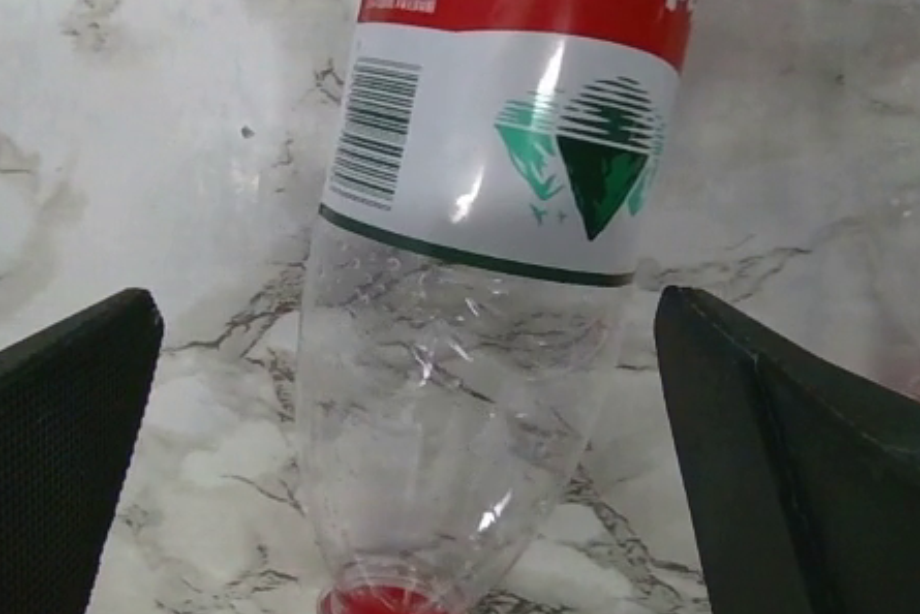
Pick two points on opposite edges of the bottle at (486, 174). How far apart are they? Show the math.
Physical size ≈ 5.7 cm
Edges: (337, 140), (641, 210)
Size in pixels = √((641 − 337)² + (210 − 140)²) = 312 px
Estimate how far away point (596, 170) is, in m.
0.154
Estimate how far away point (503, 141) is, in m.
0.151
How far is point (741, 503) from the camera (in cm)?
11.1
